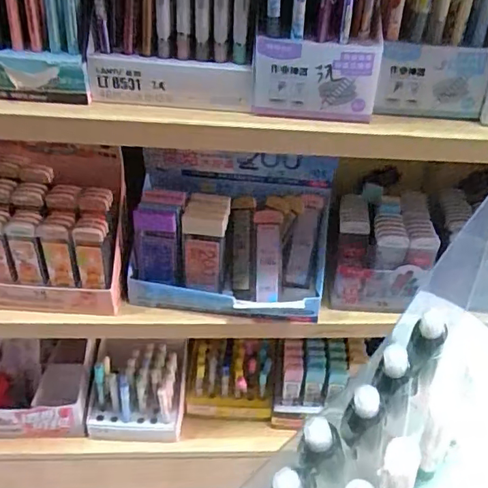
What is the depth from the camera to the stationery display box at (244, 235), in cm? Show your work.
Edges: (133, 232), (328, 232)
True span across the line of sight ≈ 22.0 cm
Apparent span = 328 − 133 = 195 px
Focal length ≈ 520 px
Distance from the camera = focal length × true span / apparent span = 520 × 22.0 / 195 = 58.7 cm
